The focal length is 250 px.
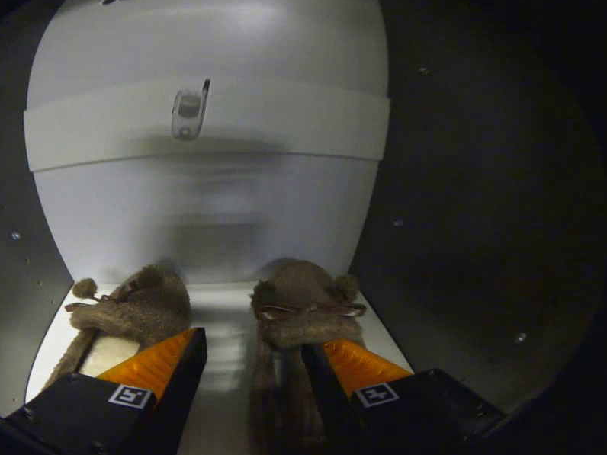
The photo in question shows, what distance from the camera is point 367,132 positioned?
0.667 ft

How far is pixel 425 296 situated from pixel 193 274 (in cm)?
21.3

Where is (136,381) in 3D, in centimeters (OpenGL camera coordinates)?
(-6.4, -7.4, -6.7)

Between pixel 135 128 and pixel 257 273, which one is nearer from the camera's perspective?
pixel 135 128

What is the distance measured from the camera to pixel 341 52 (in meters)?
0.159

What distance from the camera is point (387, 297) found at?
216 millimetres

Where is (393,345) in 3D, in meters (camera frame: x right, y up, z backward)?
(0.086, -0.118, -0.191)

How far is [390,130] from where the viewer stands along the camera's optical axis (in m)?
0.200

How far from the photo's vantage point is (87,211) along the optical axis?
0.158 metres

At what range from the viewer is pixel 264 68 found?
152 millimetres

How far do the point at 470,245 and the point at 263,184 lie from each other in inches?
6.53

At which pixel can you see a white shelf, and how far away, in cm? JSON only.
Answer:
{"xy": [281, 127], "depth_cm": 18.1}

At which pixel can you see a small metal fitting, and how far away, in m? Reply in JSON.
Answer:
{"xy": [189, 113], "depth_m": 0.152}

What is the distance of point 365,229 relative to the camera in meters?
0.253

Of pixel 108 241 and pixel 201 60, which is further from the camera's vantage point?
pixel 108 241

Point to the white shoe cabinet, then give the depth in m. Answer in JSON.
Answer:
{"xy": [208, 208], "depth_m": 0.197}

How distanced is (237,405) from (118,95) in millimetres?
273

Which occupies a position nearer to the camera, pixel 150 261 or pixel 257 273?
pixel 150 261

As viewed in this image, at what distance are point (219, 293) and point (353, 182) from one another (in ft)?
0.578

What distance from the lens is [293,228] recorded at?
0.769ft
